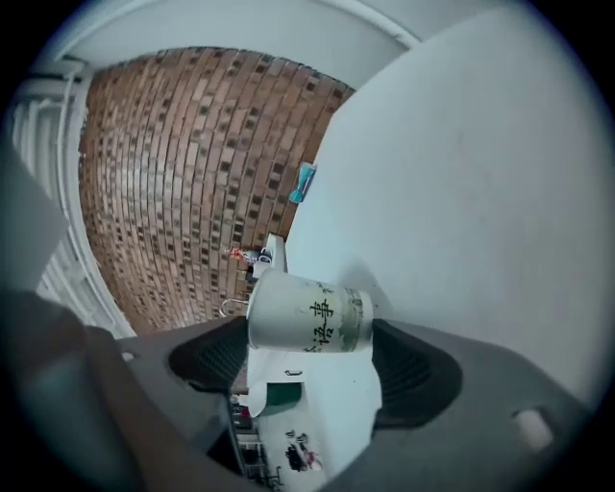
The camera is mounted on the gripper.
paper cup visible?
yes
